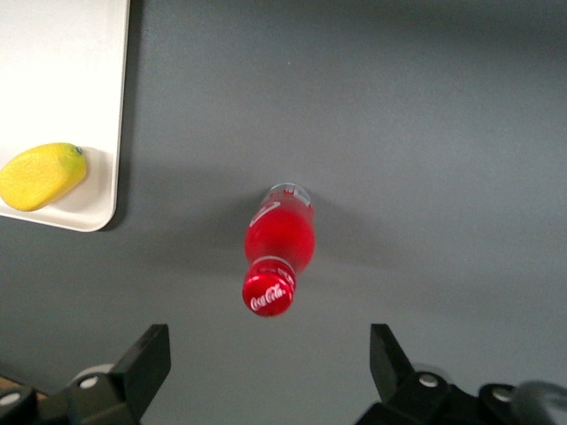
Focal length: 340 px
Work out how far point x=366, y=184 is from the camera's viewpoint. Measure in mm. Roughly is fine. Answer: Approximately 339 mm
Could you estimate how far point x=167, y=49 is from the camera (mm)? Roughly is fine. Answer: Approximately 313 mm
Quick one: depth of point x=346, y=320 (mm)? Roughly is fine. Answer: Approximately 380 mm
